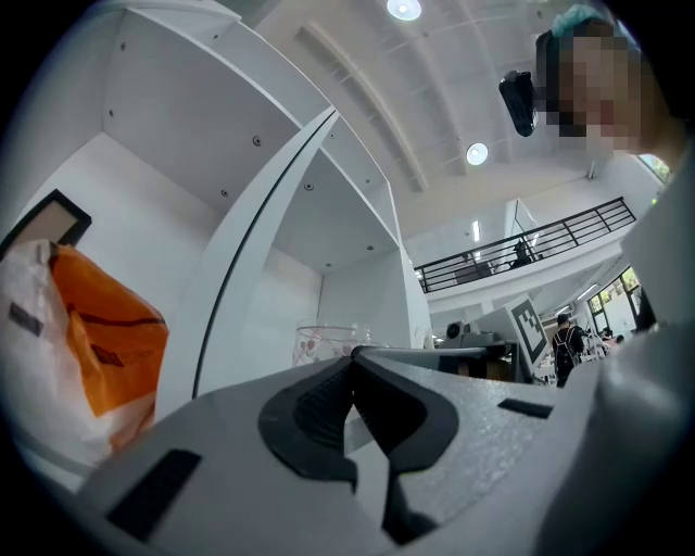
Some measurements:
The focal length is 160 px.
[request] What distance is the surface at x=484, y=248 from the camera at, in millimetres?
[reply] 3460
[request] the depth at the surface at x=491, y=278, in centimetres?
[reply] 284.6
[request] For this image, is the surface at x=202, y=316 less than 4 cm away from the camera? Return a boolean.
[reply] False
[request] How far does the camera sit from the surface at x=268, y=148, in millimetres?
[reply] 184
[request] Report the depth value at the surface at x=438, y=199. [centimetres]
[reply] 418.7
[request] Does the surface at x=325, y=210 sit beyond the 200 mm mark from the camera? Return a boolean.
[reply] True
